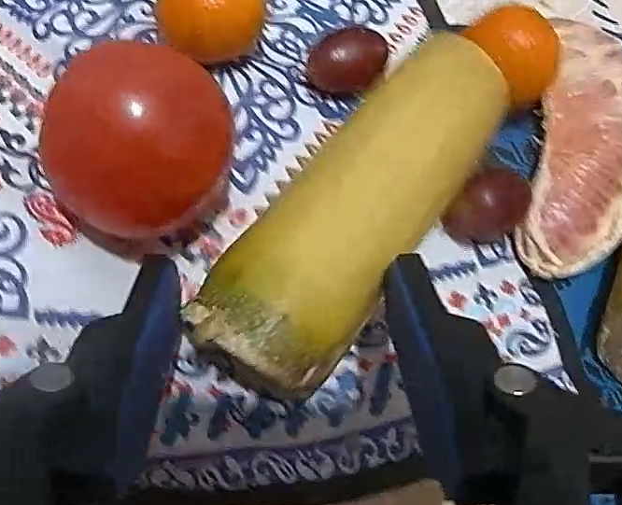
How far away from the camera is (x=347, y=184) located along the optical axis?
0.408 ft

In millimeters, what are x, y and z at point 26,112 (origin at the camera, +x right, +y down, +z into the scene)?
(-83, -38, 149)

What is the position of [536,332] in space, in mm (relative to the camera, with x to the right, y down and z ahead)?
(62, 24, 151)

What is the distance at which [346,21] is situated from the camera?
18.1 centimetres

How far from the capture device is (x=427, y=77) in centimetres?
14.3

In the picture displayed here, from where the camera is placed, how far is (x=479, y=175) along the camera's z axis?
0.155 metres

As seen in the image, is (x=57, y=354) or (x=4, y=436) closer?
(x=4, y=436)

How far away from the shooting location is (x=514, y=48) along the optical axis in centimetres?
15.7

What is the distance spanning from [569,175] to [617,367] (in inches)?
2.38

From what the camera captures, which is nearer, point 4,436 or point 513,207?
point 4,436

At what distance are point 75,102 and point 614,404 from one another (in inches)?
6.53

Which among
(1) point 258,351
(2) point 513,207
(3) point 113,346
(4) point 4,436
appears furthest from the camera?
(2) point 513,207

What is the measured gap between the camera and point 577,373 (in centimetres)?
15.0

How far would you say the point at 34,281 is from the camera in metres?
0.125

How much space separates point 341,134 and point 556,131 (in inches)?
3.16

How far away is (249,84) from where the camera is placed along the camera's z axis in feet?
0.545

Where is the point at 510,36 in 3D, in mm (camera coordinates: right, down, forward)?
(61, -62, 157)

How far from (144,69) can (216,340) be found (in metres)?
0.060

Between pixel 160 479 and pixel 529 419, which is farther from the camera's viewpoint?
pixel 160 479

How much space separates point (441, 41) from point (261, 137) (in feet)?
0.192

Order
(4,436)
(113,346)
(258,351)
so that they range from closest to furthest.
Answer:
1. (4,436)
2. (113,346)
3. (258,351)

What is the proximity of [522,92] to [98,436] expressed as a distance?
0.148 meters

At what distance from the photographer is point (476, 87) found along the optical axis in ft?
0.479
